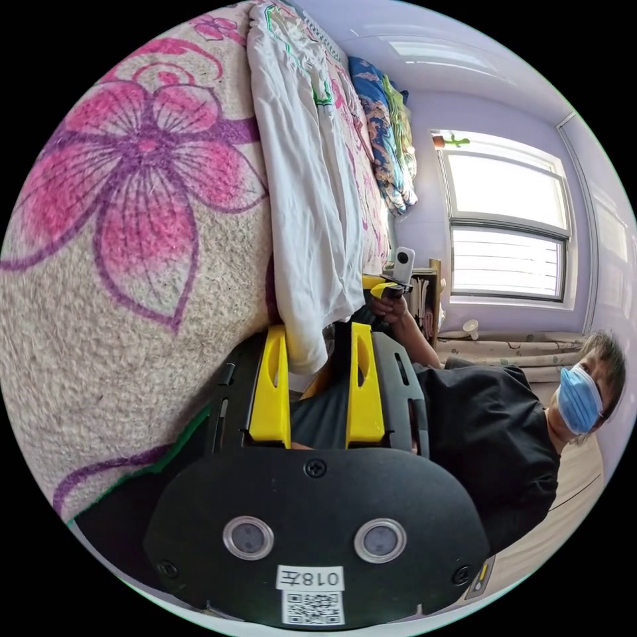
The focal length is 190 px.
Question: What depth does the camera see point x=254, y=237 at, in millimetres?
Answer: 105 millimetres

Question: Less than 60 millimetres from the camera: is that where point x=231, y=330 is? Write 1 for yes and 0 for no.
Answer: 0

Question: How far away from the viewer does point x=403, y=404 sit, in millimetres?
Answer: 71 millimetres

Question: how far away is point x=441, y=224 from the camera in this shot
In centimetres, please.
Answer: 122.7 centimetres

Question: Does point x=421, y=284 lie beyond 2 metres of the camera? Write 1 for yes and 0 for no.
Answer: 0

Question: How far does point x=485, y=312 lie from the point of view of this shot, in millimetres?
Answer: 1329 millimetres

